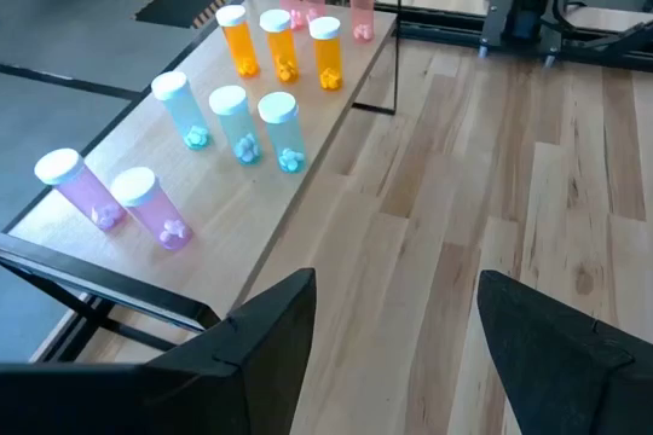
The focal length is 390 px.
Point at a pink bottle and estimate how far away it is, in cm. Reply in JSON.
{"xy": [61, 169], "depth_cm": 24.8}
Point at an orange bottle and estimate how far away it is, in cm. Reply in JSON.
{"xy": [247, 65], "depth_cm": 38.9}
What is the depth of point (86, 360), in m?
0.385
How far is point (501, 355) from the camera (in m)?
0.094
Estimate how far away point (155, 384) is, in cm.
3.6
